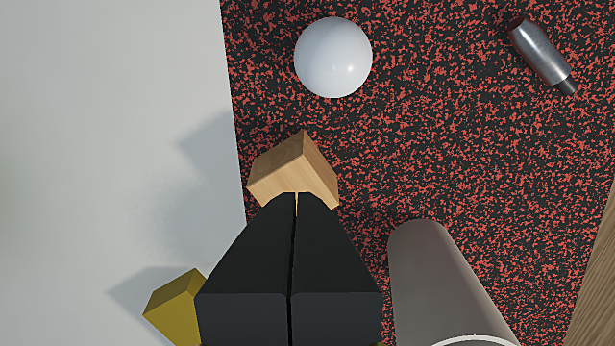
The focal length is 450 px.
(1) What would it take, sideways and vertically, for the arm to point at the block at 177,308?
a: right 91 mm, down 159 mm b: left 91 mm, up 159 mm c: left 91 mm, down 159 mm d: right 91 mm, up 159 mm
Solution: c
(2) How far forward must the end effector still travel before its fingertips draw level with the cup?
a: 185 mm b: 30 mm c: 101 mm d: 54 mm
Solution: d
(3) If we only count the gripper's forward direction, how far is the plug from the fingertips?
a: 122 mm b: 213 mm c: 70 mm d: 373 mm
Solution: a
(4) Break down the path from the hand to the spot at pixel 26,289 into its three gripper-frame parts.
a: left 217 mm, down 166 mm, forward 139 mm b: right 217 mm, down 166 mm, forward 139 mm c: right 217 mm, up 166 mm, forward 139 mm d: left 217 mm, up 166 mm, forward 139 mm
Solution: a
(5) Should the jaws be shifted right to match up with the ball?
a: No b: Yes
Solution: b
